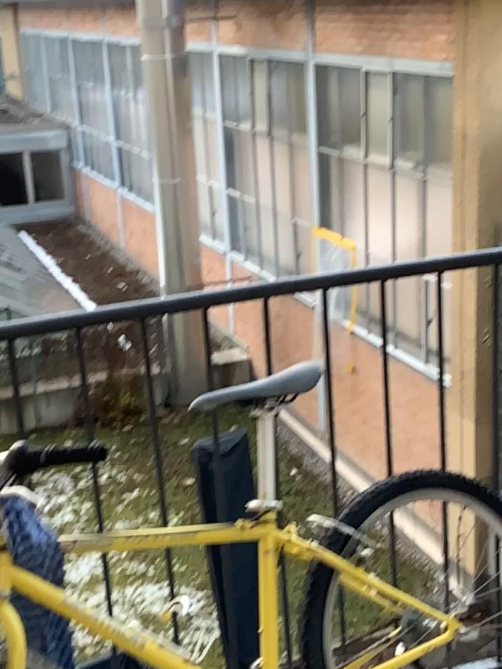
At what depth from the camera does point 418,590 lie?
7.74 feet

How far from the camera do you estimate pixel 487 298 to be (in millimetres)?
2366

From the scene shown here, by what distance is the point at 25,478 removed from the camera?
192 centimetres

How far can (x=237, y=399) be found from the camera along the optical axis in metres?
2.16

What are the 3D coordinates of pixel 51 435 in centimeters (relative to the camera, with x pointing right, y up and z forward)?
(-36, -19, 206)

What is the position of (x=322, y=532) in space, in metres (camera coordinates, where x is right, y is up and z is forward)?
(0.15, -0.40, 2.29)

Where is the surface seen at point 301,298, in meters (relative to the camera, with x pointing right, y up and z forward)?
(0.10, 0.07, 2.24)

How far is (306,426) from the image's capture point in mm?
2302

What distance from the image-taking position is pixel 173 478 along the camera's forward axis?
6.88ft

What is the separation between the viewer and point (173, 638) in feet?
6.80

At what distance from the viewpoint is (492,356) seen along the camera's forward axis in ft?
7.87

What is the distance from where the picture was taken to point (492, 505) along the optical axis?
8.01ft
